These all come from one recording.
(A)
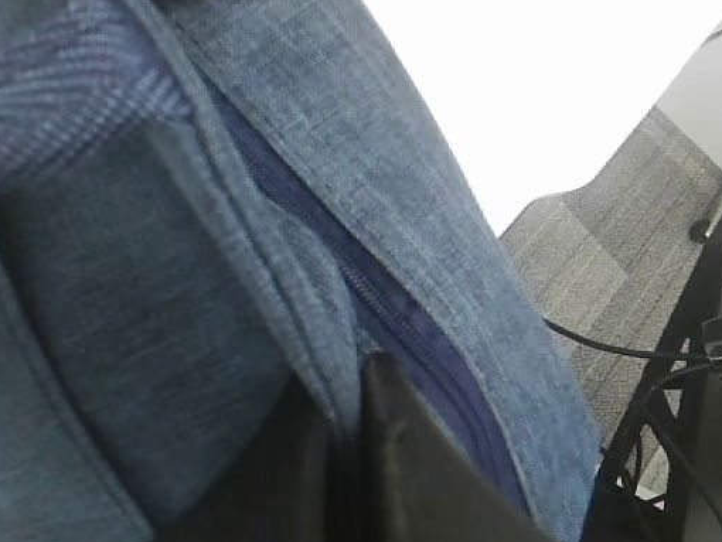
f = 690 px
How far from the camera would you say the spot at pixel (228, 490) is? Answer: The depth is 7.9 cm.
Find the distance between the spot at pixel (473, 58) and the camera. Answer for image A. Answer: Estimated at 47.1 cm.
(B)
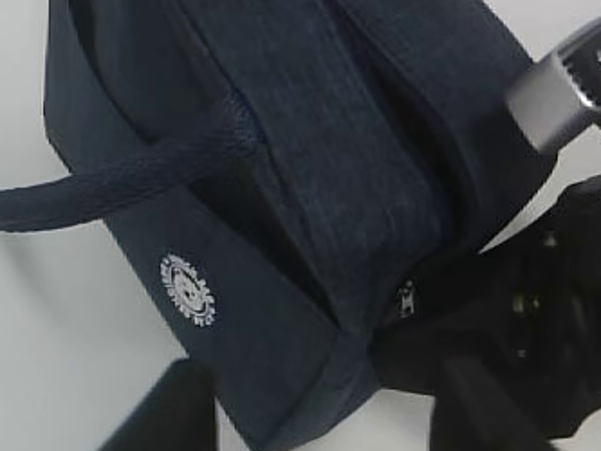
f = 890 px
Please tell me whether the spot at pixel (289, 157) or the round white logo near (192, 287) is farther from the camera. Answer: That's the round white logo near (192, 287).
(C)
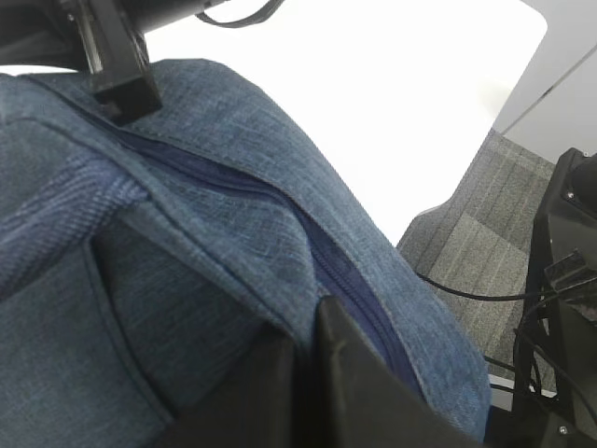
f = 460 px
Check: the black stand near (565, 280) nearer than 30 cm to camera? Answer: nope
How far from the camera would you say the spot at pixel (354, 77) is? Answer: Its depth is about 57.9 cm.
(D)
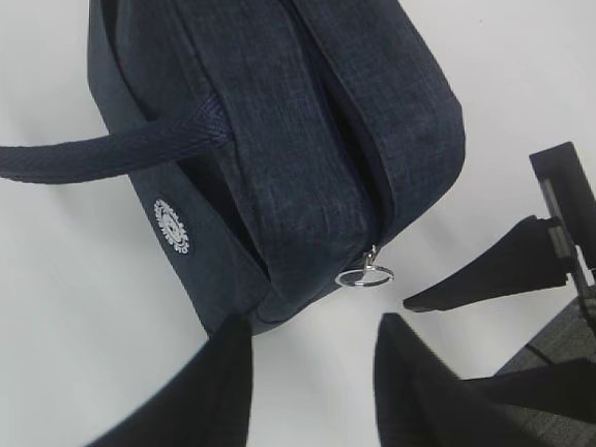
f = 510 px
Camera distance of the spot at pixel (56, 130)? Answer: 35.5 cm, roughly.
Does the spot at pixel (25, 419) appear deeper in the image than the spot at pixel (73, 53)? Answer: nope
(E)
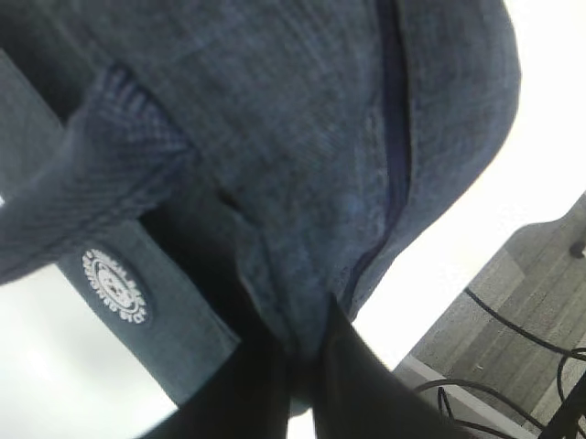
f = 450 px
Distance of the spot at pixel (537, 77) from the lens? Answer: Close to 39.4 cm.
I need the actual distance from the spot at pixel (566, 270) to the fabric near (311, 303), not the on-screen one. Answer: roughly 146.7 cm
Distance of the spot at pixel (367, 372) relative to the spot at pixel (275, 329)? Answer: Approximately 2.2 cm.
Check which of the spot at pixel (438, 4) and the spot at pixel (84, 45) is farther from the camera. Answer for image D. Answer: The more distant is the spot at pixel (438, 4).
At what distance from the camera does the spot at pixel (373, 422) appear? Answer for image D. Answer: It's about 33.6 cm away.
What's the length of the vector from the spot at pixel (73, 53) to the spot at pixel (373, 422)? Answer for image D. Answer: I get 33.4 cm.
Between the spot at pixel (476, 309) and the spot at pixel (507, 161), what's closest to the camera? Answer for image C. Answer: The spot at pixel (476, 309), it seems.
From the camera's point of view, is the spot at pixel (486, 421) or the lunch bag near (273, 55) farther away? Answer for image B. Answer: The farther one is the lunch bag near (273, 55).
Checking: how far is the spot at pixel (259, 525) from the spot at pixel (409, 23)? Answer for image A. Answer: ~43.1 cm
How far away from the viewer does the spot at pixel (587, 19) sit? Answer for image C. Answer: That's 112.3 cm.
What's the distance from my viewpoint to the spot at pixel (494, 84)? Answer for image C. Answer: Around 62.3 cm.
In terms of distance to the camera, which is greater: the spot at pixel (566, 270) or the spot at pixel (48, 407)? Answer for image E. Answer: My answer is the spot at pixel (566, 270).
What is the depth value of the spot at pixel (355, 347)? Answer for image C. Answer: Depth: 9.1 cm.
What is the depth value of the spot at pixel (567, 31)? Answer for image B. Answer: 53.6 cm.
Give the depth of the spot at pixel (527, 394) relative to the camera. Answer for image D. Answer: Looks like 23.0 cm.
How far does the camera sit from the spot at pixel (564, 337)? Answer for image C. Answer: 52.3 cm.
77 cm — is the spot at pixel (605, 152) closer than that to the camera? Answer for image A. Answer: yep
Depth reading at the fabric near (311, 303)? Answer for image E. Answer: The fabric near (311, 303) sits about 9.2 cm away.
